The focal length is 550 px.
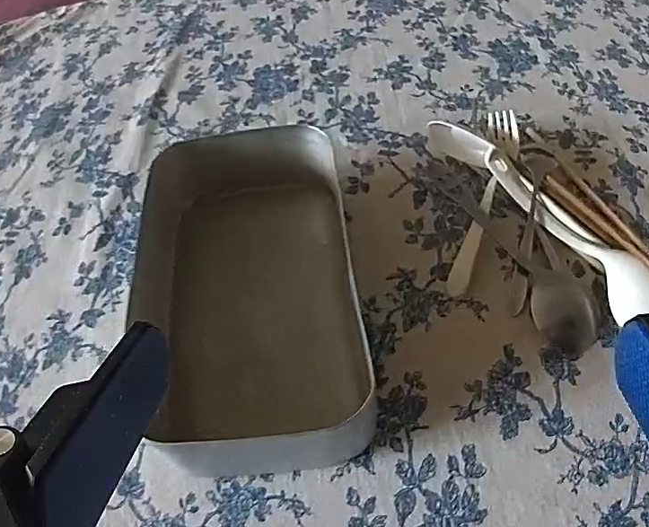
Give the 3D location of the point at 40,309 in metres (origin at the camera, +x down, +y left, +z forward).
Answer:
(0.039, 0.199, 0.353)

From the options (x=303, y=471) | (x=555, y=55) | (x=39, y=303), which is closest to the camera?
(x=303, y=471)

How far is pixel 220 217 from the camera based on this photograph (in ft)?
1.264

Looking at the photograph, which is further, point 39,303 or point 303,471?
point 39,303

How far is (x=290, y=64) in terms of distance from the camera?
502 mm

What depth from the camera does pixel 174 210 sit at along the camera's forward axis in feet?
1.245

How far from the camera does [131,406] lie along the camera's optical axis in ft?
0.348

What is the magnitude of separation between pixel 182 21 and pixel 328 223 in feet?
1.205

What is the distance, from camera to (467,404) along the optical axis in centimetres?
28.6

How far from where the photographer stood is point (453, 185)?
384 mm

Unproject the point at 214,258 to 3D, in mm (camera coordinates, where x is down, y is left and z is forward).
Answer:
(-2, 74, 365)

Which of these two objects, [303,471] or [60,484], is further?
[303,471]

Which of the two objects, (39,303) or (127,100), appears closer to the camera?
(39,303)

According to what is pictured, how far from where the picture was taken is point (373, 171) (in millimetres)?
402

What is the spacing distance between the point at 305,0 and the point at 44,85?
317 millimetres

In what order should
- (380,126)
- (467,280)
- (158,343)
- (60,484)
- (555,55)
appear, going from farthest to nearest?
(555,55)
(380,126)
(467,280)
(158,343)
(60,484)

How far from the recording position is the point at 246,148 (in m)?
0.369

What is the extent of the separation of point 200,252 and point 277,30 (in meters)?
0.300

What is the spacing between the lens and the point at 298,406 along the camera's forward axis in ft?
0.975

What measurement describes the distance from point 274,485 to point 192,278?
0.482 feet

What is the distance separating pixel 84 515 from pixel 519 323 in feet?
0.905

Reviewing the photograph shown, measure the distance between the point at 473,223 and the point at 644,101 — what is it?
0.235 metres

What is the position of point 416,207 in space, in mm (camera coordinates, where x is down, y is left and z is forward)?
(-38, -63, 375)
